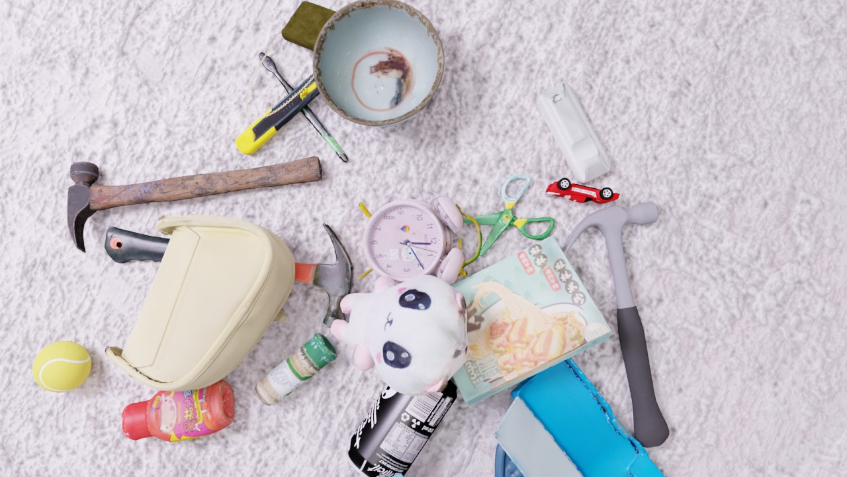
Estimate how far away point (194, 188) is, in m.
0.78
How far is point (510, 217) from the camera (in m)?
0.80
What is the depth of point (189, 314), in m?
0.70
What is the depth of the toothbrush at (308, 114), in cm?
82.1
